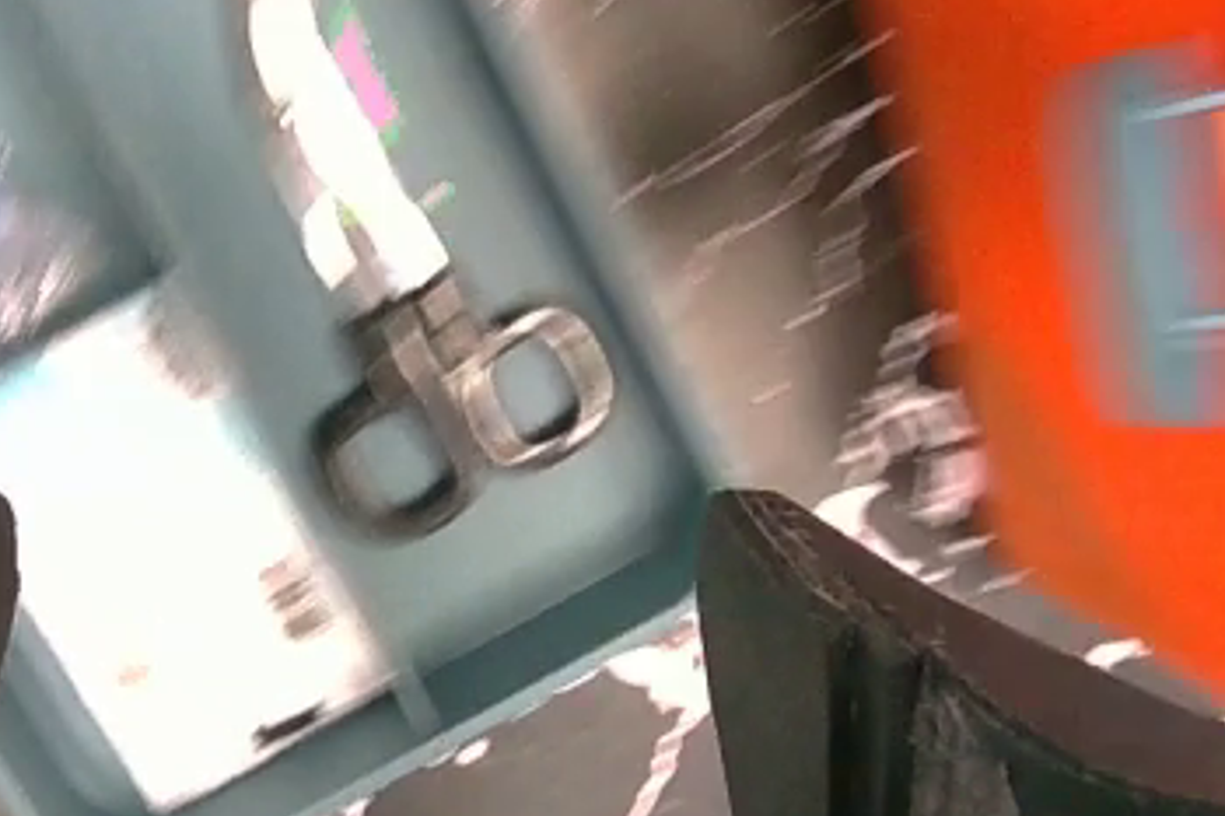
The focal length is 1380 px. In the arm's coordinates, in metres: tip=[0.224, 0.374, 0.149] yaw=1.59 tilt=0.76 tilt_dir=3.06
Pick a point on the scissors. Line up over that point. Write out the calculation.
Scissors: pixel (376, 253)
Spot straight below the gripper: (306, 355)
Error right in the image ≈ 0.013 m
Error up in the image ≈ 0.022 m
Image right, in the arm's axes = (cos(yaw), sin(yaw)) = (cos(1.59), sin(1.59)) = (-0.019, 1.000)
Image up, in the arm's axes = (-sin(yaw), cos(yaw)) = (-1.000, -0.019)
Move = error right · image right + error up · image up = 0.013 · (-0.019, 1.000) + 0.022 · (-1.000, -0.019) = (-0.022, 0.013) m
Goal = tip + move = (0.224, 0.374) + (-0.022, 0.013) = (0.202, 0.387) m
Distance to move = √((-0.022)² + 0.013²) = 0.026 m
Lined up before the move (within 0.02 m)? 0.026 ≥ 0.02, so no
